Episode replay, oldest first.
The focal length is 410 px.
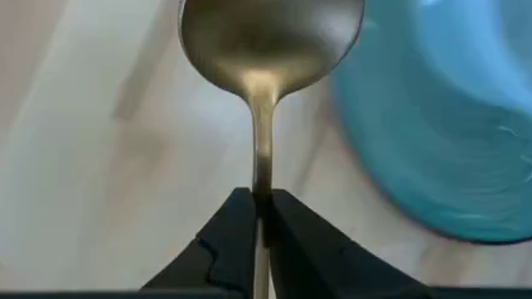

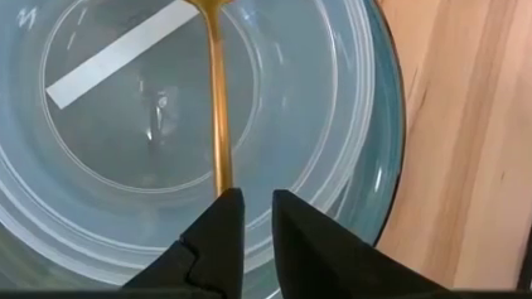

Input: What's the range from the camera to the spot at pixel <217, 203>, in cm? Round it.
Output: 9 centimetres
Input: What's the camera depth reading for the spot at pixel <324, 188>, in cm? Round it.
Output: 18 centimetres
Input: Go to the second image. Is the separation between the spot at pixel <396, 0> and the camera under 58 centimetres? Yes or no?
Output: yes
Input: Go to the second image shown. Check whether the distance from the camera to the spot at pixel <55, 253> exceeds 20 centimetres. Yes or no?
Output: no
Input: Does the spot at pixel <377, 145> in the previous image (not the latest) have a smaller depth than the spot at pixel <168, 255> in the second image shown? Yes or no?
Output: no
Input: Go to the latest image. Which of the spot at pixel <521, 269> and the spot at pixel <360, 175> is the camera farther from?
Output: the spot at pixel <521, 269>
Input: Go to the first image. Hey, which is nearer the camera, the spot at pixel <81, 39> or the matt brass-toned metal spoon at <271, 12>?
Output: the matt brass-toned metal spoon at <271, 12>
